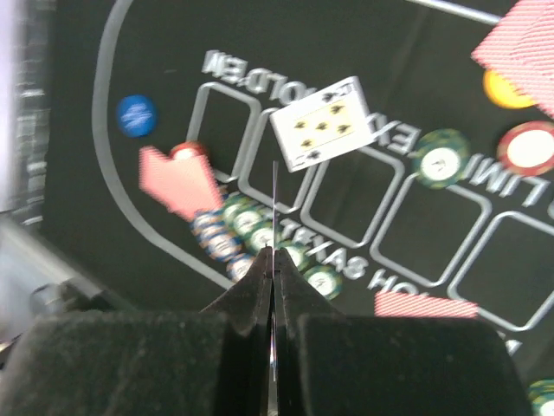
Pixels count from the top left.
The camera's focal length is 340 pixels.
Please identify which of pixel x=441, y=218 and pixel x=141, y=259 is nearest the camera.
Answer:
That's pixel x=441, y=218.
Out of pixel x=442, y=117 and pixel x=388, y=269, which is closer in?
Answer:
Closer: pixel x=442, y=117
Can you tell me which is farther away, pixel x=473, y=172 or pixel x=327, y=263?
Answer:
It would be pixel x=327, y=263.
